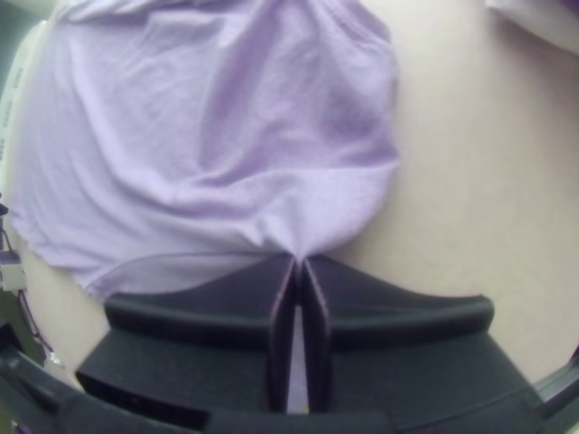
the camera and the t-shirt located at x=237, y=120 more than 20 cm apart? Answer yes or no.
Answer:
no
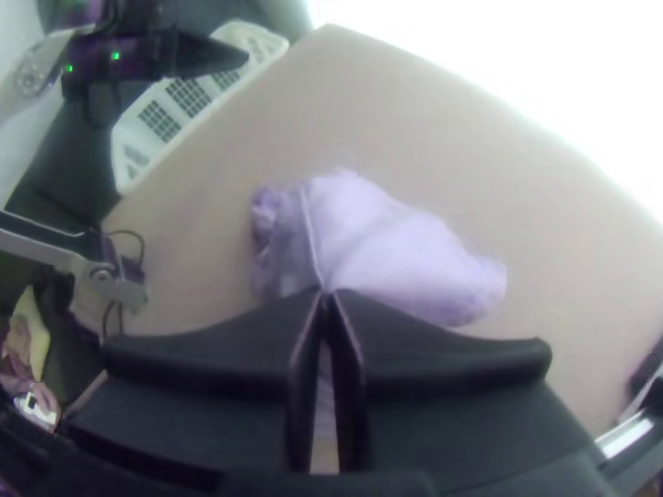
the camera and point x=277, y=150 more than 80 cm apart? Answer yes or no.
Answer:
no
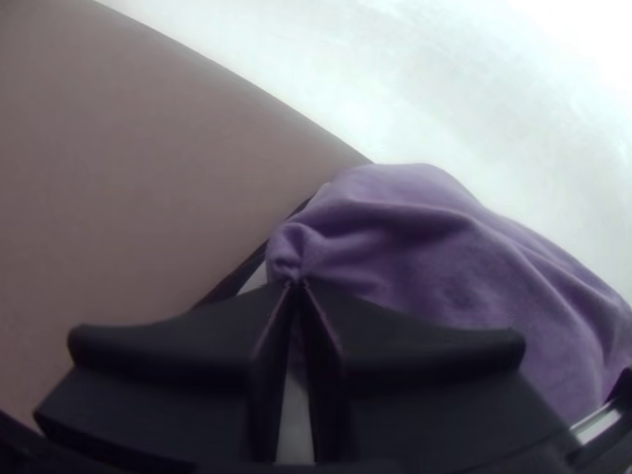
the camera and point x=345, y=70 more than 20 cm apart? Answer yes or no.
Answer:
yes
